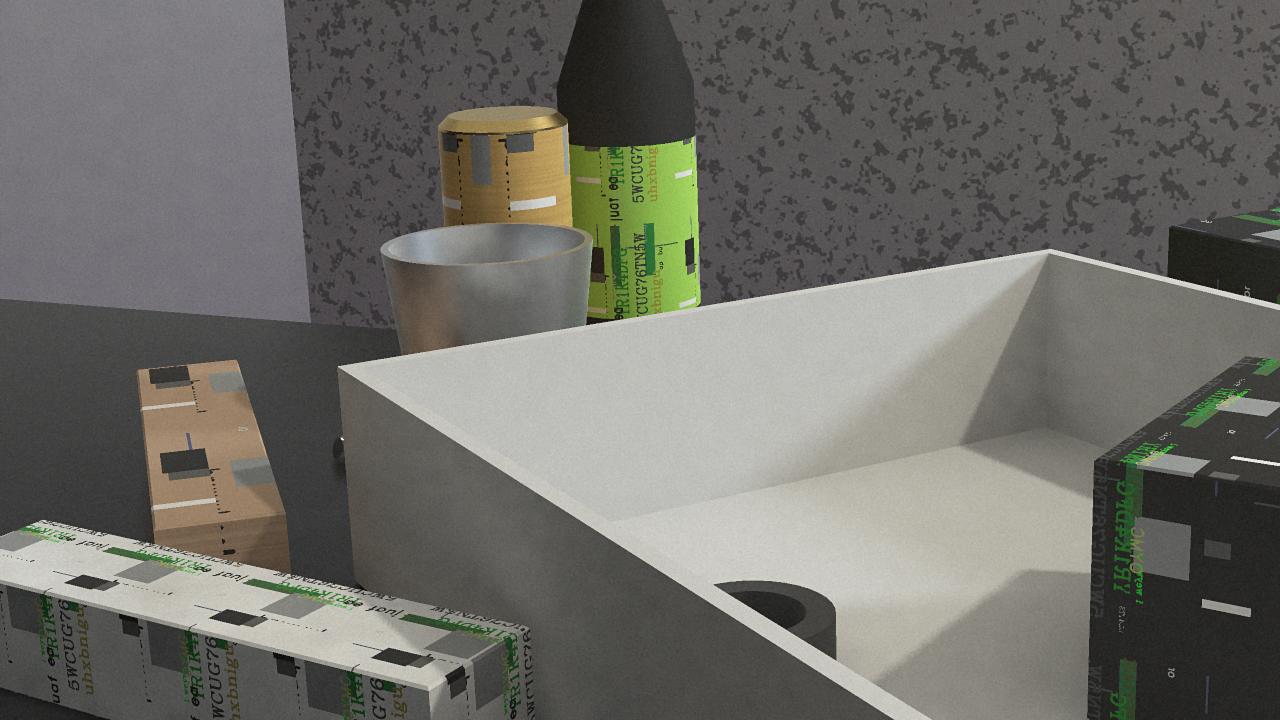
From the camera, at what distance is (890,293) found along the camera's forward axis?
0.712 m

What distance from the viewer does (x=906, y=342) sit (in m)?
0.721

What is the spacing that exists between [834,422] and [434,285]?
0.161m

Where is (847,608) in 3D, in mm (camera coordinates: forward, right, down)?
(590, 65, 78)

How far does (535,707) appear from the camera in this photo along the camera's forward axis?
1.678 feet

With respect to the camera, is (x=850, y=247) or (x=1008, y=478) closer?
(x=1008, y=478)

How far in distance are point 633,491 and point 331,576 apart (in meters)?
0.112

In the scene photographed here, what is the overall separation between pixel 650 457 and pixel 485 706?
0.199 metres

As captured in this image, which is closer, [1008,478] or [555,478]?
[555,478]

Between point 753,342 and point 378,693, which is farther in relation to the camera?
point 753,342

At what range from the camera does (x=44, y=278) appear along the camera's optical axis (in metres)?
3.451

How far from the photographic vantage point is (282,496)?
72.7cm

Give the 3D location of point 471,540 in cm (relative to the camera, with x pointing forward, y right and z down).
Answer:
(53.4, -4.8, 5.1)

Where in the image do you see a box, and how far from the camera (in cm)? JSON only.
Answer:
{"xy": [210, 466], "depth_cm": 64.4}

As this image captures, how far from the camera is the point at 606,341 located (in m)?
0.658

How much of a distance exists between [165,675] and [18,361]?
46.9cm

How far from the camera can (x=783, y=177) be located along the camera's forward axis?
1251 mm

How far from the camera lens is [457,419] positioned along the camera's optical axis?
636mm
